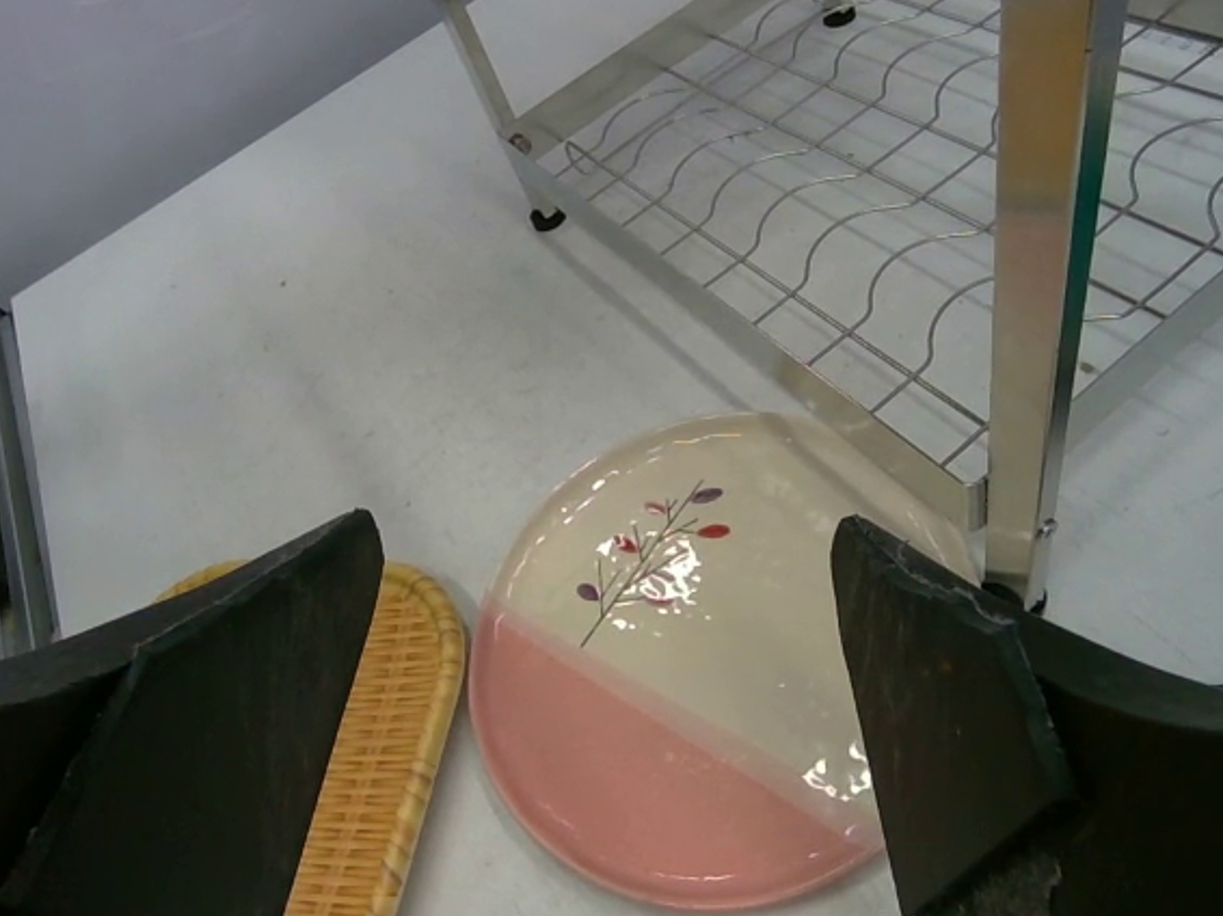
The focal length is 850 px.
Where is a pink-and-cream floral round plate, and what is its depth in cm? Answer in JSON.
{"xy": [666, 714], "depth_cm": 33.3}
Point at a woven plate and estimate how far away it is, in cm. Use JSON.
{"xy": [377, 785], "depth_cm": 34.3}
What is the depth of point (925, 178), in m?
0.478
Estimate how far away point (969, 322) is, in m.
0.408
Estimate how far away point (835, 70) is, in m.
0.568
